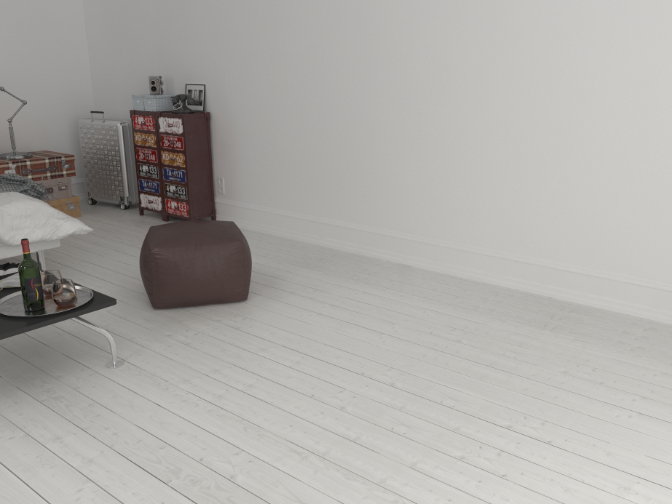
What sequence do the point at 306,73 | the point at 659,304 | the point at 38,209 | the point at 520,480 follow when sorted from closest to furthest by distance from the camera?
the point at 520,480 < the point at 659,304 < the point at 38,209 < the point at 306,73

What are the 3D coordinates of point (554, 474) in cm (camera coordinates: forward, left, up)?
(212, -72, -74)

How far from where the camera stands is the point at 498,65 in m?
3.69

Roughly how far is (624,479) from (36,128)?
19.1 feet

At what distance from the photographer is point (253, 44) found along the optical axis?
4.91m

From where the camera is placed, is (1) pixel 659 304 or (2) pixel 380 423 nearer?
(2) pixel 380 423

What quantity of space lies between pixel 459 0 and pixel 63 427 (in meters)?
3.05

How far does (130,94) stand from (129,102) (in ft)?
0.25

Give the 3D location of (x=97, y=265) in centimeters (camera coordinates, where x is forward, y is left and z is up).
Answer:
(441, 161, -9)

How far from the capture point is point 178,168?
538cm

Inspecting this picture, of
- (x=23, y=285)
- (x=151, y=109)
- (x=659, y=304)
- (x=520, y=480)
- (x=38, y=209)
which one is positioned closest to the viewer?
(x=520, y=480)

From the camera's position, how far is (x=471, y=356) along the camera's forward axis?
3.00 m

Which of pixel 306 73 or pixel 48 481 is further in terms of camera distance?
pixel 306 73

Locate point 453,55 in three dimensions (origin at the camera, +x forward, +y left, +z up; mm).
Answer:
(3854, -704, 1173)

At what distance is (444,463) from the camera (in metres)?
2.19

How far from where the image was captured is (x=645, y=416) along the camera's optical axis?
2471 mm

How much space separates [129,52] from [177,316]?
11.2 feet

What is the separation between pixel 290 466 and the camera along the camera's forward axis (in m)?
2.18

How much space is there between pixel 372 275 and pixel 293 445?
199 centimetres

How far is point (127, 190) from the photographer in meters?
6.04

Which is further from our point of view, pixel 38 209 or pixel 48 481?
pixel 38 209

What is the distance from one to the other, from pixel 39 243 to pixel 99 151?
2.31 m

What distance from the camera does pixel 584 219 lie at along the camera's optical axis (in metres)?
3.55
